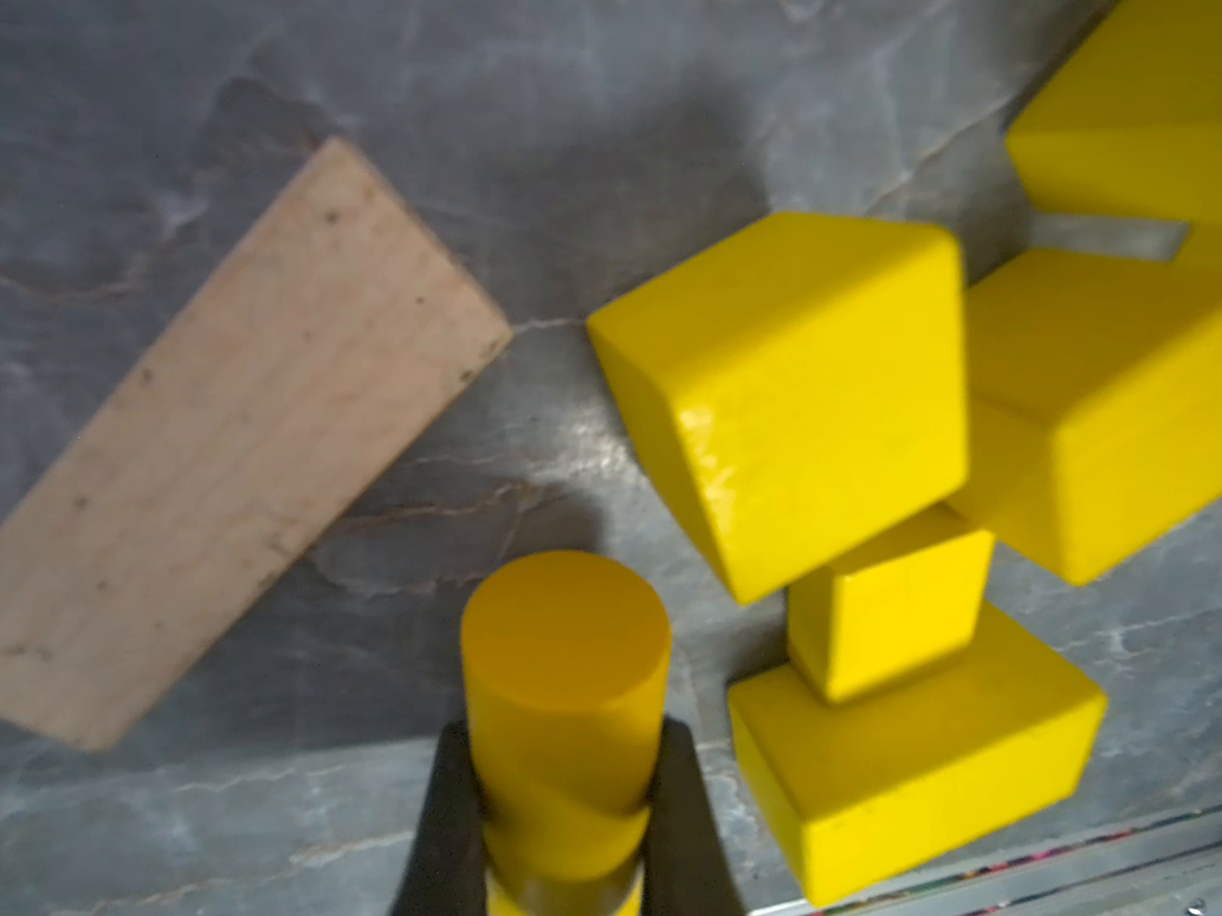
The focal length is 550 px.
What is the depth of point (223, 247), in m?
0.064
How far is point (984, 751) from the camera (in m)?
0.091
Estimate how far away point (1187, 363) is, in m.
0.063
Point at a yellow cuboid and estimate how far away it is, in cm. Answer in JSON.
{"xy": [1169, 127], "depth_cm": 6.1}
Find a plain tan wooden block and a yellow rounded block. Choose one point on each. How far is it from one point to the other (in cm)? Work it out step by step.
Plain tan wooden block: at (341, 329), depth ≈ 5.6 cm
Yellow rounded block: at (1121, 356), depth ≈ 6.5 cm
Gap in the image plane ≈ 9.0 cm
Depth gap = 6.5 - 5.6 = 0.9 cm
Distance = sqrt(gap in the image plane^2 + depth gap^2) = sqrt(9.0^2 + 0.9^2) = 9.0 cm
